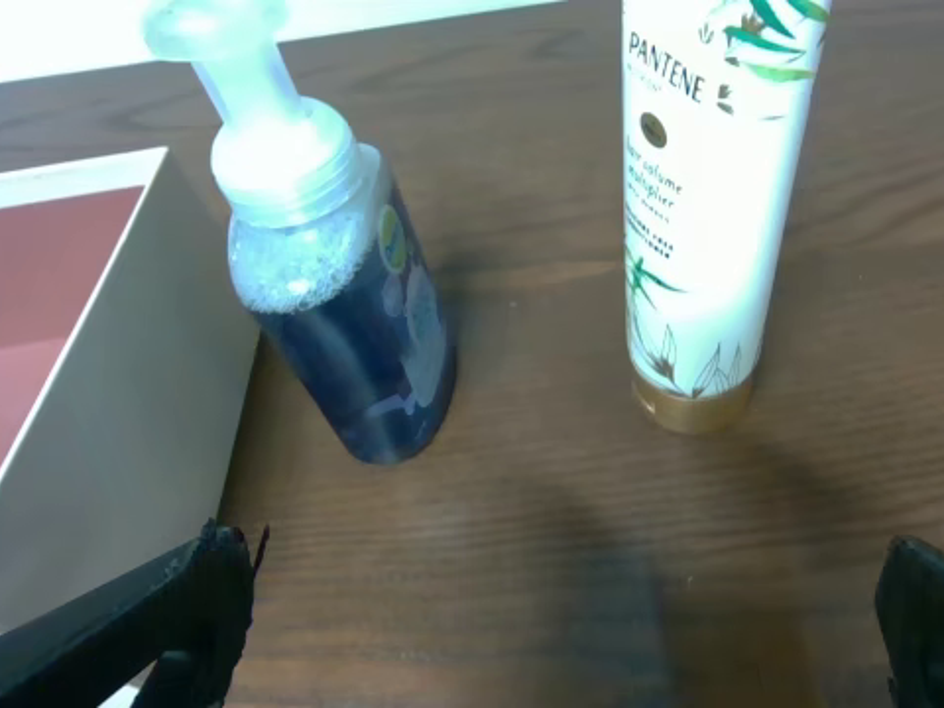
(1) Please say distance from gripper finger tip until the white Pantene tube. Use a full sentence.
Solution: The separation between the fingertips and the white Pantene tube measures 4.4 inches.
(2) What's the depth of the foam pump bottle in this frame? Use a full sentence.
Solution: Along the camera's viewing axis, the foam pump bottle is 7.4 inches out.
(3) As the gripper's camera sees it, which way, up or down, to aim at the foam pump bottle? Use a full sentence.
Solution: In the wrist camera frame, the gripper points at the foam pump bottle by going up.
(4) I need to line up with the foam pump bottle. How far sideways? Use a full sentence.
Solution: Centering the tool tip on the foam pump bottle calls for a sideways translation of 2.8 inches to the left.
